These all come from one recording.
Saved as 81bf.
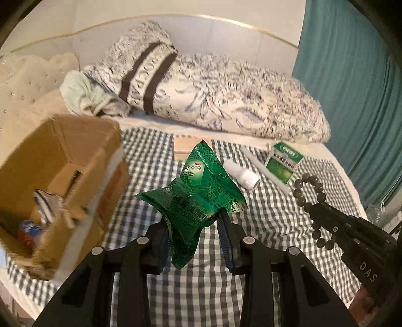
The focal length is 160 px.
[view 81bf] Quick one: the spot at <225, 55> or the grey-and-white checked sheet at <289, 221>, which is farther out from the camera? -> the spot at <225, 55>
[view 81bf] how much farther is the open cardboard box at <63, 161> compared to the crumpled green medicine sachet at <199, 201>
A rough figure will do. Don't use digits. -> one hundred ninety-seven millimetres
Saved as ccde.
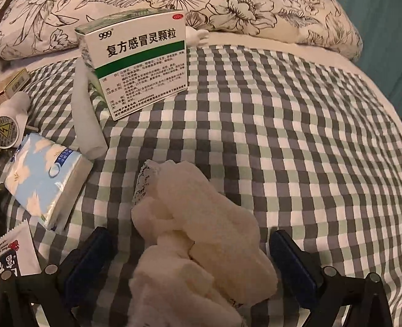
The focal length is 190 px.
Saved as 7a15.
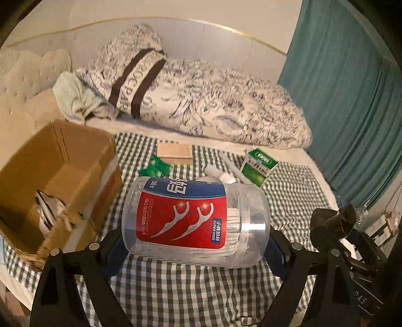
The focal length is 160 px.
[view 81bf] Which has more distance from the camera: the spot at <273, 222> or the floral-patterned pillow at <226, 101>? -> the floral-patterned pillow at <226, 101>
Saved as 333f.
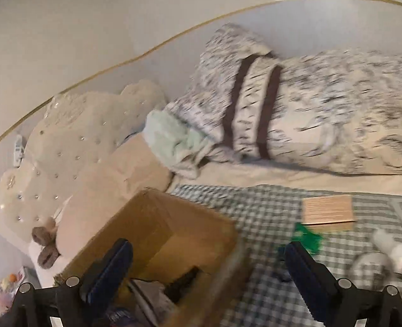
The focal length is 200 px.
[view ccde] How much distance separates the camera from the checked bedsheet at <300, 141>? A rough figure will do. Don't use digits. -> one hundred forty-three millimetres
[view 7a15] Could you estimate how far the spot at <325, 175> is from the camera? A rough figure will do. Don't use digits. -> one thousand six hundred ninety-six millimetres
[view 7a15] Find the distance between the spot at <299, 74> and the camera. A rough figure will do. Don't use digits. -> nine hundred eighty-five millimetres
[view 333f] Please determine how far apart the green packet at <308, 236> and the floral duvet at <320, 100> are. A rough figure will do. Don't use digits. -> three hundred ten millimetres
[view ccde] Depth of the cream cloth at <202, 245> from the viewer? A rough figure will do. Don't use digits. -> sixty-six millimetres
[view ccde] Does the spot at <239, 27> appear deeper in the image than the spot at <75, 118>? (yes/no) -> yes
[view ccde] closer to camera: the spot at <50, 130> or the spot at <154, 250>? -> the spot at <154, 250>
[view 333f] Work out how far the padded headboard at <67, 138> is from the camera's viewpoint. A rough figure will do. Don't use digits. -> nine hundred ninety-nine millimetres
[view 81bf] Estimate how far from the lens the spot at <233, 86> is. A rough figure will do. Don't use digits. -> four hundred ninety-three millimetres
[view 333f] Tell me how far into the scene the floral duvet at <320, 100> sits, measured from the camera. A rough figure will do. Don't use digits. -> three hundred eighty-three millimetres
